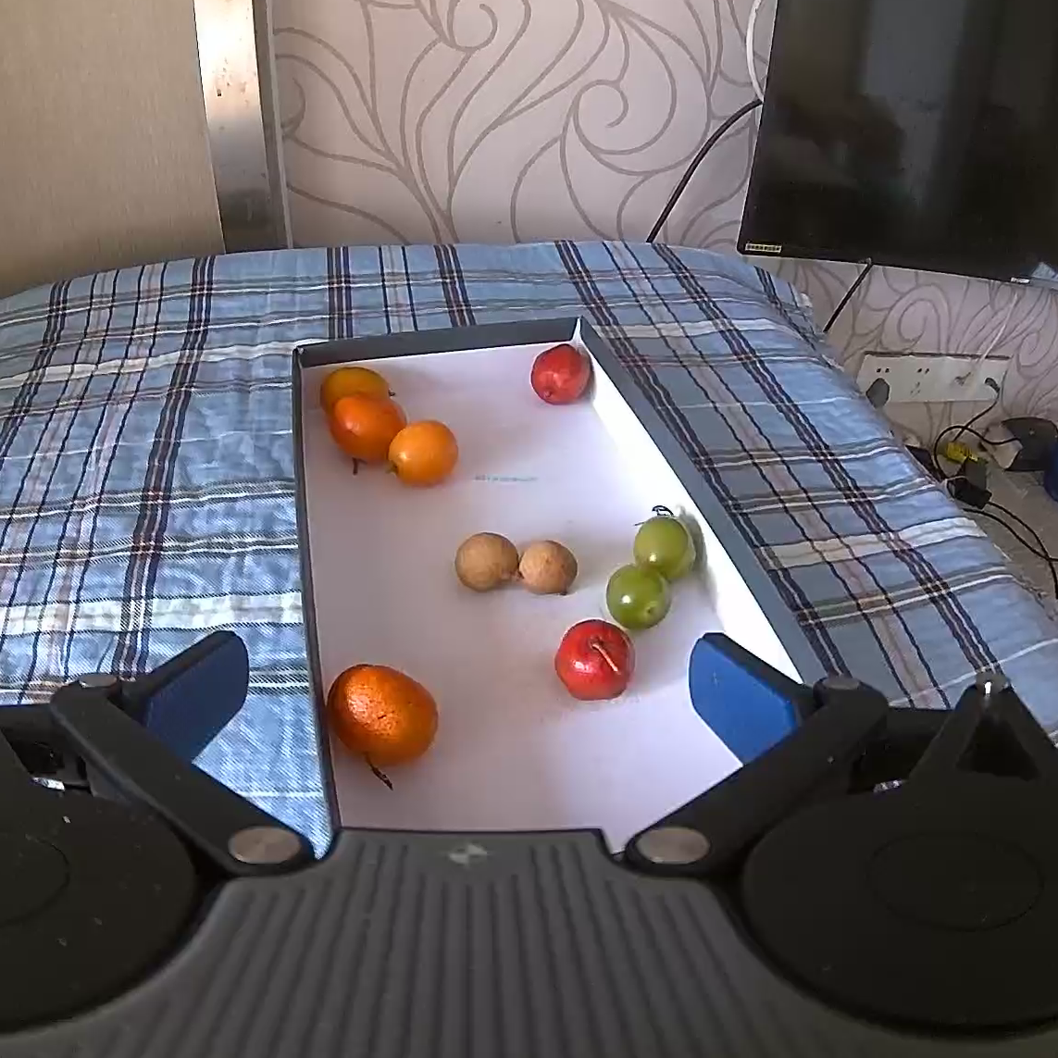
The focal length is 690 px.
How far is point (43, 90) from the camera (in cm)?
46.2
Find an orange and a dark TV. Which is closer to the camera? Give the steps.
Orange: pixel (423, 451), depth: about 33.3 cm
Dark TV: pixel (989, 91), depth: about 50.5 cm
Compare the depths: 33.3 < 50.5
Answer: orange
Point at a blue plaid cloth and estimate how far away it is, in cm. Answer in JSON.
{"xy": [73, 496], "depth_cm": 34.5}
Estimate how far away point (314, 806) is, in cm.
22.1
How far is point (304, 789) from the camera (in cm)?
22.6
